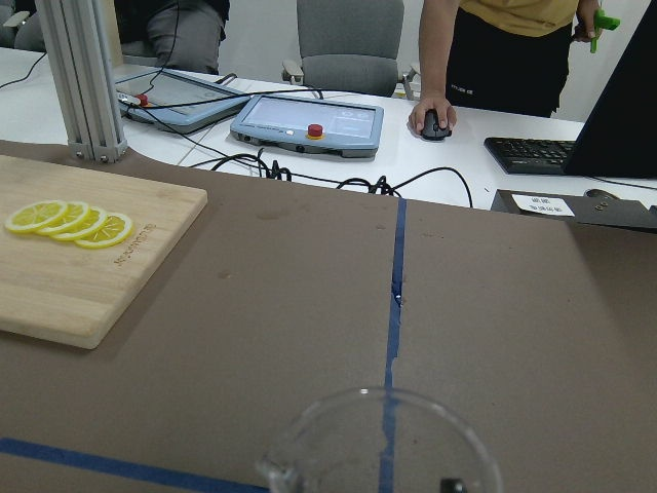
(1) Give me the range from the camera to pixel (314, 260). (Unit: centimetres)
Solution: Its depth is about 49.7 centimetres.
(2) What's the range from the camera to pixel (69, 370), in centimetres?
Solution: Estimated at 36.2 centimetres.
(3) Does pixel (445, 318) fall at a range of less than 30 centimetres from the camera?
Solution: Nope
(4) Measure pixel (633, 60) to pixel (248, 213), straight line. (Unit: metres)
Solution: I get 0.463 metres.
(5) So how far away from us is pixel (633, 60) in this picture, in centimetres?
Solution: The camera is 52.2 centimetres from pixel (633, 60).
